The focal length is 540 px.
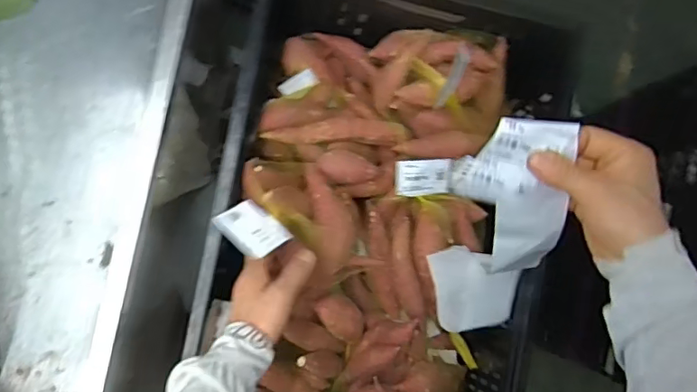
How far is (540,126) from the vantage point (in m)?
0.432

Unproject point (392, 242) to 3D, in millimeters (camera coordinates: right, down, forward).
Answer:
(55, 61, 678)

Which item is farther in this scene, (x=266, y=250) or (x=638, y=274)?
(x=266, y=250)

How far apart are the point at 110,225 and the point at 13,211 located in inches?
3.73

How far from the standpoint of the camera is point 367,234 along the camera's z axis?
0.685 meters

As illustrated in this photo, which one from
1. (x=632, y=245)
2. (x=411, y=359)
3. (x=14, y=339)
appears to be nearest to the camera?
(x=632, y=245)

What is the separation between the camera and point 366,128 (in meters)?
0.694

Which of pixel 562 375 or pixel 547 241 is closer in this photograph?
pixel 547 241

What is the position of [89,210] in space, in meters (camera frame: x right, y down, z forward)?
(-0.268, 0.017, 0.551)

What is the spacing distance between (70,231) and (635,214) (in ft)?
1.710

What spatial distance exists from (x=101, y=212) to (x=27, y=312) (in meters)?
0.124

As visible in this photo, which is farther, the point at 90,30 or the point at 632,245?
the point at 90,30

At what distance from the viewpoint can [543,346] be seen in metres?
1.132

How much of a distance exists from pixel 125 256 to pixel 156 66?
0.198 meters

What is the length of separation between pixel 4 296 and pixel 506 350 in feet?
1.782

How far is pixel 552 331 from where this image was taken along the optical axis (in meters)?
1.110

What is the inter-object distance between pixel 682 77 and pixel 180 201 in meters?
0.883

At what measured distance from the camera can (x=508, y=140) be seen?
0.436 m

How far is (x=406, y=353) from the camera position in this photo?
64.9 centimetres

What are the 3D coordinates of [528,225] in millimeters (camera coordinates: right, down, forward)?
(167, 29, 505)

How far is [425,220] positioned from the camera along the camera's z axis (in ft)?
2.230

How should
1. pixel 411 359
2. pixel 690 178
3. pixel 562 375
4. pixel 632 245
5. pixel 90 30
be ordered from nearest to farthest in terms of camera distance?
pixel 632 245
pixel 90 30
pixel 411 359
pixel 690 178
pixel 562 375

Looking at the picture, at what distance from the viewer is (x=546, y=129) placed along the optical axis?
0.434m
